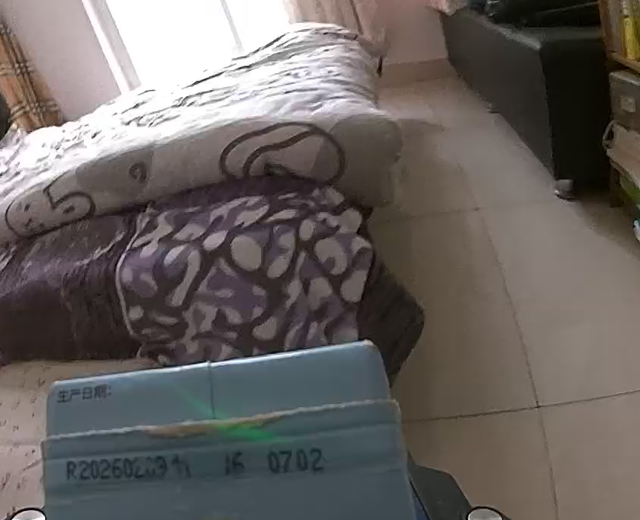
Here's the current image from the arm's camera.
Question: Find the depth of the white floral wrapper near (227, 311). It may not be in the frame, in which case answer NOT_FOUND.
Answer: NOT_FOUND

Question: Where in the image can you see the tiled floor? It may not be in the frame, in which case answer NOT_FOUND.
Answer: (535, 345)

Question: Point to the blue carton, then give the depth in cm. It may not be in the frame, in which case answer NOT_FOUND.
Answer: (223, 480), 6.8cm

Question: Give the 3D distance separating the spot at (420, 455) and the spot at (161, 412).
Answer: 60.5cm

